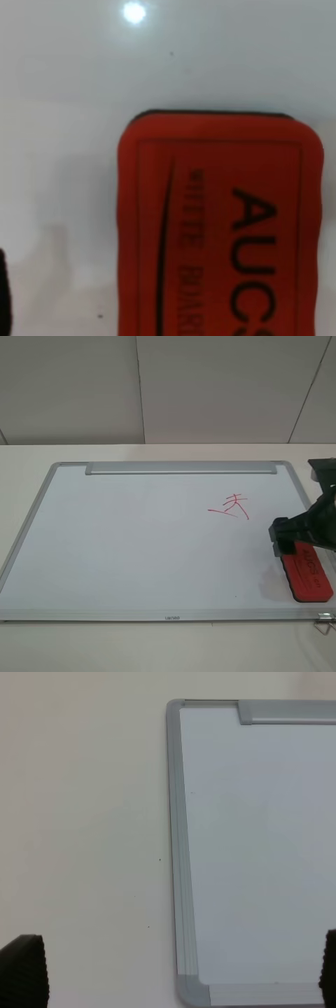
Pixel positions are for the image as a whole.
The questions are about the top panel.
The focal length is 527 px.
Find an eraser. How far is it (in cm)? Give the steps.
Location: (219, 226)
Endpoints: (117, 226), (320, 226)
Size in pixels = 320 − 117 = 203 px
Physical size ≈ 6.0 cm
Depth = focal length × physical size / size in pixels = 527 × 6.0 / 203 = 15.6 cm
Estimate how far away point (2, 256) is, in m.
0.115
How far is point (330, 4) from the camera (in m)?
0.169
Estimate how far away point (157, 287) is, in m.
0.160
